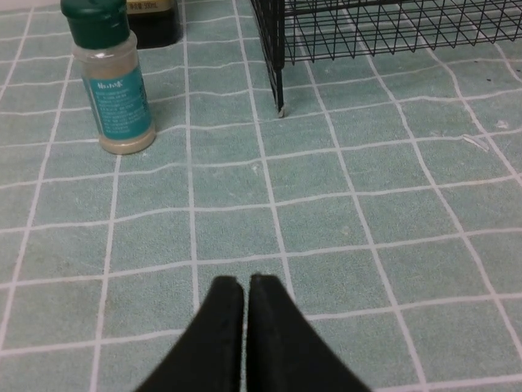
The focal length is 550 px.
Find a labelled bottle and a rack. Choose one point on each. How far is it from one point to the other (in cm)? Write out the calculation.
Labelled bottle: pixel (93, 5), depth ≈ 30.3 cm
Rack: pixel (348, 4), depth ≈ 48.3 cm
Offset in the image plane ≈ 18.6 cm
Depth offset = 48.3 - 30.3 = 18.0 cm
Distance = sqrt(offset in the image plane^2 + depth offset^2) = sqrt(18.6^2 + 18.0^2) = 25.9 cm
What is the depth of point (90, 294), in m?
0.285
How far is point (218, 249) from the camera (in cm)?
30.3
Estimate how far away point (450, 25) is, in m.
0.469
